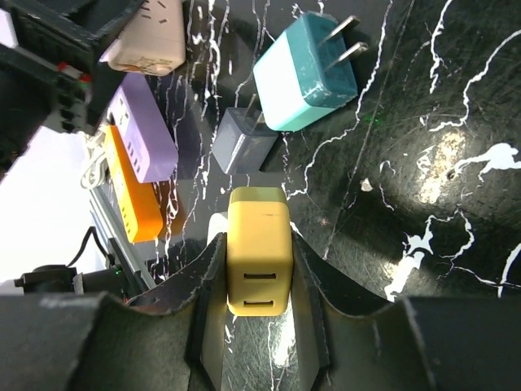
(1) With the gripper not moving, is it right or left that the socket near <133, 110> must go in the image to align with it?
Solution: right
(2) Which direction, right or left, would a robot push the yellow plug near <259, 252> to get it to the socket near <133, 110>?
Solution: left
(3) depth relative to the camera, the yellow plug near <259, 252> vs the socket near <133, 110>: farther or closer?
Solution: closer
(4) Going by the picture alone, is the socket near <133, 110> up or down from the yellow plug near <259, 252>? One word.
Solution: up
